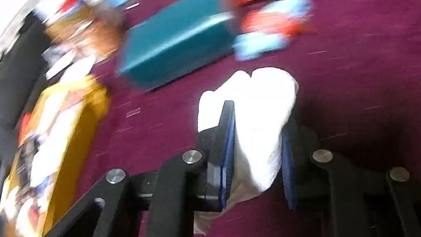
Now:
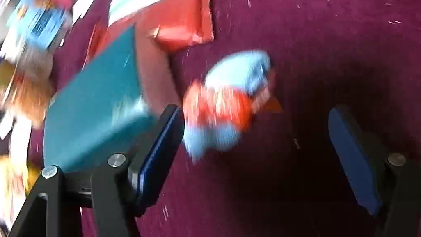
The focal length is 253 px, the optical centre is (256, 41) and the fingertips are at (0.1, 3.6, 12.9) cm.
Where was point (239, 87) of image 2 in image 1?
[290, 14]
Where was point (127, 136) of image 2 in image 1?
[203, 38]
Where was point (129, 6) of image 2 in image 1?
out of view
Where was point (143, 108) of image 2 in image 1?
[219, 20]
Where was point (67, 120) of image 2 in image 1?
[153, 32]
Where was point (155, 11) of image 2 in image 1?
out of view
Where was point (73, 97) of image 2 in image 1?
[160, 19]
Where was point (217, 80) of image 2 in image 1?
[274, 10]
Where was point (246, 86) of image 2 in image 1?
[295, 14]
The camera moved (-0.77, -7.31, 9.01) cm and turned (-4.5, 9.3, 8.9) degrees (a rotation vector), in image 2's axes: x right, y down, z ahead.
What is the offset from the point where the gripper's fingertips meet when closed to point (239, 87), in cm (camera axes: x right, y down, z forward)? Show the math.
Same point in image 1: (290, 14)
Lens distortion: small
Corrected for the turn = (290, 14) rotated by (4.5, -9.3, -8.9) degrees = (243, -8)
Shift in y = -8 - 87 = -95 px
Pixels from centre = -8 - 41 = -49 px
Depth = (focal length * move down - pixels from centre * move ahead) / shift = (253 * (-7.31) - (-49) * 9.01) / (-95) = (-1849.43 - (-441.49)) / (-95) = -1407.94 / (-95) = 14.8 cm
Right of the camera = (x - centre x) * depth / focal length = (239 - 256) * 14.8 / 253 = -1.0 cm
Down from the camera = (y - centre y) * depth / focal length = (87 - 41) * 14.8 / 253 = 2.7 cm
Offset = (right, down, depth) - fingertips = (-1.0, 2.7, 14.8) - (0.1, 3.6, 12.9) = (-1.1, -0.9, 1.9) cm
If I closed now, would that point be between the fingertips? no
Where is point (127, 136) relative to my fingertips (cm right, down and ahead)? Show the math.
Same point in image 1: (203, 38)
Lens distortion: too large to triangulate
Depth: about 14.1 cm
Right of the camera: about -8.4 cm
Down from the camera: about 6.2 cm
Offset = (right, down, depth) - fingertips = (-8.4, 6.2, 14.1) - (0.1, 3.6, 12.9) = (-8.5, 2.6, 1.2) cm
If I closed now, would that point be between the fingertips? no
